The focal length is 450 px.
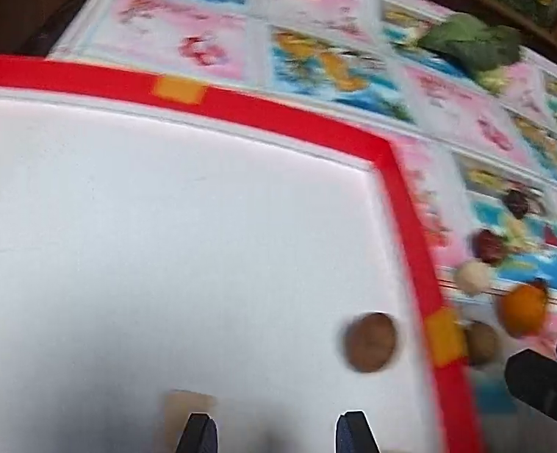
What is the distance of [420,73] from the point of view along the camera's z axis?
0.459 m

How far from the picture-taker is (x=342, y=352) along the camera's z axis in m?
0.196

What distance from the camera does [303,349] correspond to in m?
0.189

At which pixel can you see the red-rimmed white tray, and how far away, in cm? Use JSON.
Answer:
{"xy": [286, 117], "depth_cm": 26.5}

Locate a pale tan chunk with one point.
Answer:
(187, 405)

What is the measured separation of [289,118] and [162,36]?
0.501 ft

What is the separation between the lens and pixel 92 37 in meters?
0.305

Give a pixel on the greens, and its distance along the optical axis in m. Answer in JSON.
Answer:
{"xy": [473, 45], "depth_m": 0.480}

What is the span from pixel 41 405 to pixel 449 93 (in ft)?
1.516

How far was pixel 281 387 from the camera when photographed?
0.175m

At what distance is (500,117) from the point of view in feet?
1.554

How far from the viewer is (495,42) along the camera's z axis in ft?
1.532

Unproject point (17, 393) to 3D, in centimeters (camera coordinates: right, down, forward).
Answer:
(-9.5, 5.7, 13.6)

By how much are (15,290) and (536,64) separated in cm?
70.3

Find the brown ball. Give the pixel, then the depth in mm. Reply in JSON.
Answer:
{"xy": [370, 343], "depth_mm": 184}

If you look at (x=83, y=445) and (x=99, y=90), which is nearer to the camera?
(x=83, y=445)

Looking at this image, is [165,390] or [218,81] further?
[218,81]

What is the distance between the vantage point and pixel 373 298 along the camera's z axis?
222 millimetres

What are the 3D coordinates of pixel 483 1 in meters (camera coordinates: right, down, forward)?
(0.660, -0.770, 1.259)

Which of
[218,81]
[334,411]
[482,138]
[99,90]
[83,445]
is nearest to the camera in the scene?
[83,445]

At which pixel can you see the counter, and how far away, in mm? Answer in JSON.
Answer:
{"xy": [190, 18], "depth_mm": 375}

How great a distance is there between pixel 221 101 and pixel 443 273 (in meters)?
0.167
